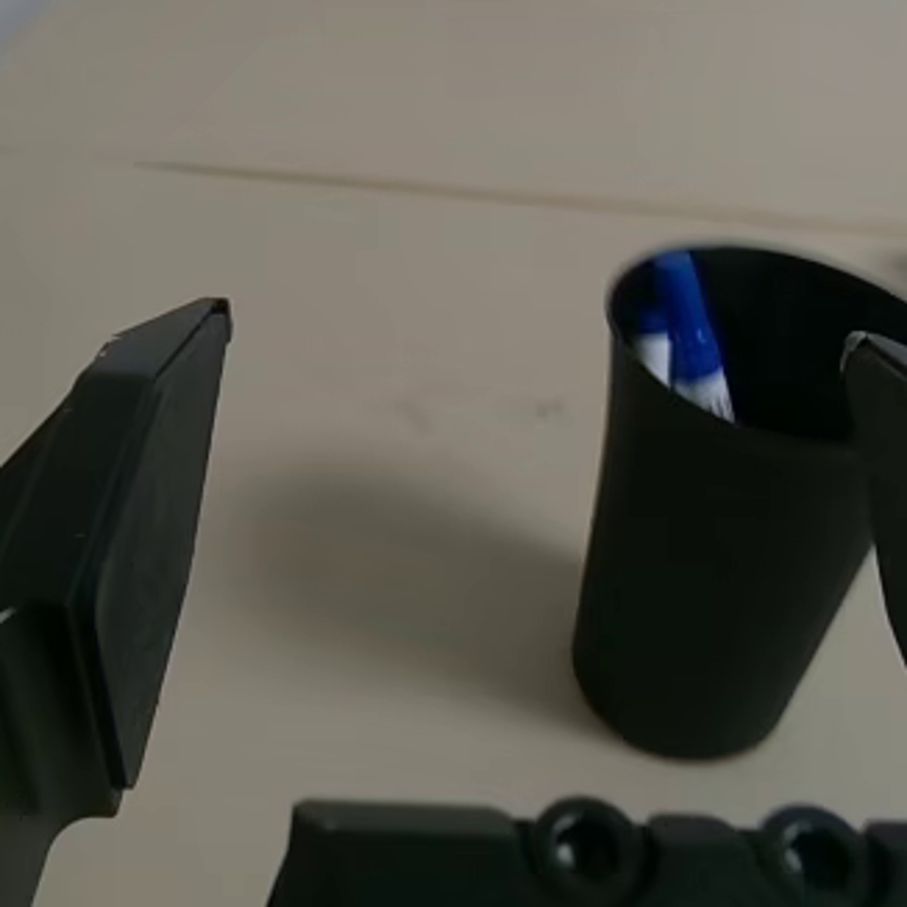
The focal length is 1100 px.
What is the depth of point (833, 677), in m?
0.33
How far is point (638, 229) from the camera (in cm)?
55.3
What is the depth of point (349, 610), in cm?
33.3
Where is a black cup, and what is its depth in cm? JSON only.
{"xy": [724, 504], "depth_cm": 23.5}
